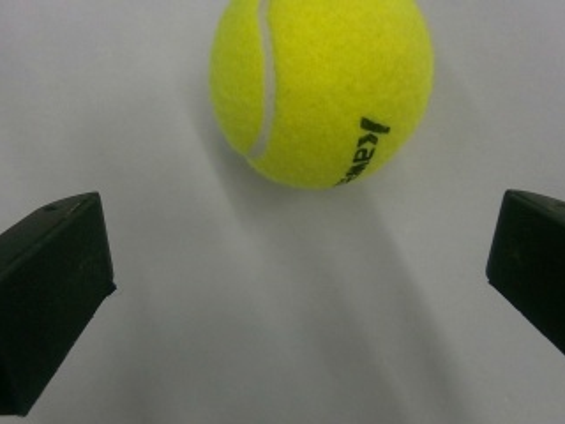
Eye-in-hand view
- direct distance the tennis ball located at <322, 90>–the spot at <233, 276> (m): 0.080
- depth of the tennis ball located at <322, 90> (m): 0.092
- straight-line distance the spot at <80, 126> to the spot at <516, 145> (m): 0.174
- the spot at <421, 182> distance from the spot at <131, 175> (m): 0.114
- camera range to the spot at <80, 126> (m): 0.153
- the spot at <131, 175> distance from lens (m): 0.151
